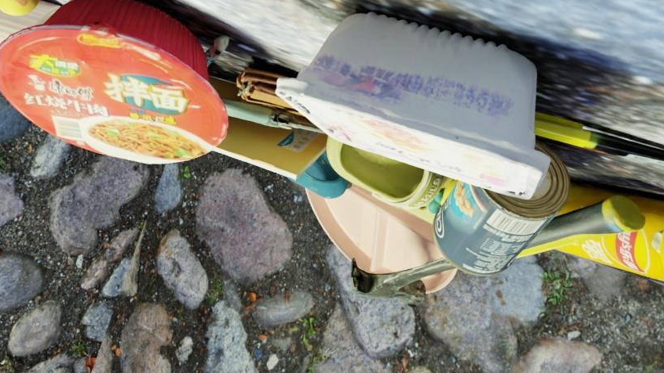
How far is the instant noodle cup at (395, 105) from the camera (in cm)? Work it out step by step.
Opposite edges: (276, 82), (548, 168)
Real span parallel to the image plane ≈ 16.2 cm
Apparent span = √((548 − 276)² + (168 − 82)²) = 285 px
Focal length ≈ 750 px
Distance = focal length × real span ÷ apparent span = 750 × 16.2 ÷ 285 = 42.6 cm
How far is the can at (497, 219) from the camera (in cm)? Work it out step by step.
Opposite edges: (551, 151), (449, 262)
Real span parallel to the image plane ≈ 12.1 cm
Apparent span = √((551 − 449)² + (262 − 151)²) = 151 px
Distance = focal length × real span ÷ apparent span = 750 × 12.1 ÷ 151 = 60.1 cm
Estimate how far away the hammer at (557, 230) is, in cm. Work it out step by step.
Opposite edges: (358, 293), (642, 215)
Real span parallel to the image plane ≈ 28.5 cm
Apparent span = √((642 − 358)² + (293 − 215)²) = 295 px
Distance = focal length × real span ÷ apparent span = 750 × 28.5 ÷ 295 = 72.5 cm
